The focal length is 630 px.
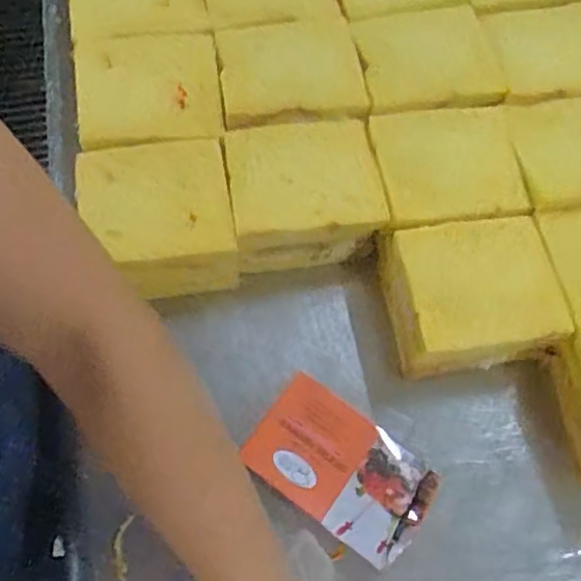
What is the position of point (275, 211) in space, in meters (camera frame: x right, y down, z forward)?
(-0.010, -0.051, 0.404)

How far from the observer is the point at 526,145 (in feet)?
1.445

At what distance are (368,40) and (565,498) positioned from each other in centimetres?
35.2

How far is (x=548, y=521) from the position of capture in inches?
16.18

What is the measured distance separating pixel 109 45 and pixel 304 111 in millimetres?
147

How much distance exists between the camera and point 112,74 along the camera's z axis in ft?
1.443

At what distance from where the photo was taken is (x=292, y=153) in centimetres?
42.5

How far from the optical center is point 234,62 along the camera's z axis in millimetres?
449

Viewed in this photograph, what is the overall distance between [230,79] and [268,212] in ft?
0.362

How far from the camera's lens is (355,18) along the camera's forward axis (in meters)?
0.484

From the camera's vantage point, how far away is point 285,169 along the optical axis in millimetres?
419

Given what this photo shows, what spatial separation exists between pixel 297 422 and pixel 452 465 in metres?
0.111

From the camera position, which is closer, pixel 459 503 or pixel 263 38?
pixel 459 503

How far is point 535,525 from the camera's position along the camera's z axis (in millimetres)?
410

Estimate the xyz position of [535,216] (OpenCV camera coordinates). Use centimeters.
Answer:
(16.6, -5.0, 42.2)

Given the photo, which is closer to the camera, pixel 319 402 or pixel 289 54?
pixel 319 402

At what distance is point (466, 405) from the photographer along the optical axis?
1.422 ft

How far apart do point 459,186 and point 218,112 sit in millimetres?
174

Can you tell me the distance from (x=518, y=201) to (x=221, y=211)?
201 millimetres

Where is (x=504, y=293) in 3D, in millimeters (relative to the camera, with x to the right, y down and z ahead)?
(137, 2, 400)
